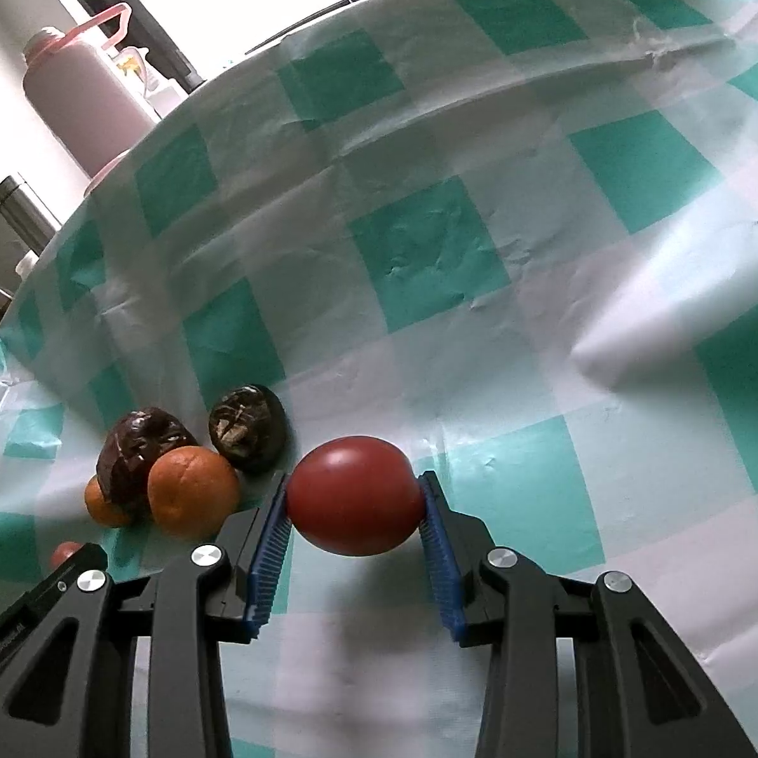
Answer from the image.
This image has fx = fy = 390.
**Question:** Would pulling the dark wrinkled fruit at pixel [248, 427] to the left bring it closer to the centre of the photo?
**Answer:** no

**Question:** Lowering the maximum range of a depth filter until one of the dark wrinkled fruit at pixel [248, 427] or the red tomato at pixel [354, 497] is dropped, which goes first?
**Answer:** the dark wrinkled fruit

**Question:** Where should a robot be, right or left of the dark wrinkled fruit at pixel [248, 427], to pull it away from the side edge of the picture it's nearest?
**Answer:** right

